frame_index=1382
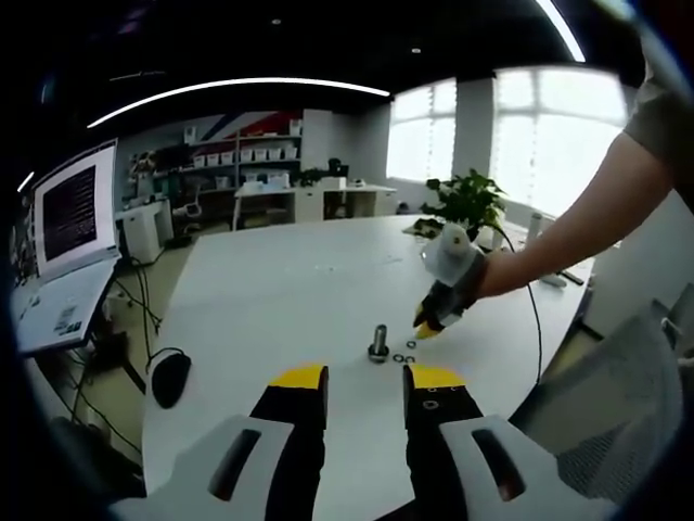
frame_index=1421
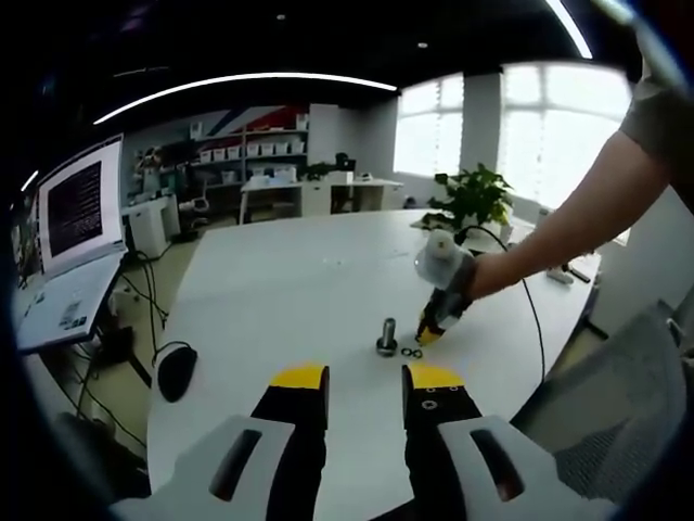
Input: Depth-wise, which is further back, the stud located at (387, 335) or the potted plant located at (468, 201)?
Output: potted plant
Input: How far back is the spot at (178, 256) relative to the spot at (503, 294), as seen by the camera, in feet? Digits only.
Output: 6.3
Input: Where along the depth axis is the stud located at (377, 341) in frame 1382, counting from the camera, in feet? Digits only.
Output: 1.2
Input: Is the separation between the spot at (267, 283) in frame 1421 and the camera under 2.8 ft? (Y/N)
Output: Y.
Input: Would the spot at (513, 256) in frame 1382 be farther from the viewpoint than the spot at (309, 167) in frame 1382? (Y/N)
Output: N.
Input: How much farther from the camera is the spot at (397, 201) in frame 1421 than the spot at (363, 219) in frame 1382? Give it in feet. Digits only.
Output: 6.5
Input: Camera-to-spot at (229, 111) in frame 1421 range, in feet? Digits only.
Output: 12.6
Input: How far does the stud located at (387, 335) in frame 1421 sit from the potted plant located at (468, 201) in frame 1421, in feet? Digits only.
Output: 2.6
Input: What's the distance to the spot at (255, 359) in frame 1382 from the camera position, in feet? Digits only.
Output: 1.1
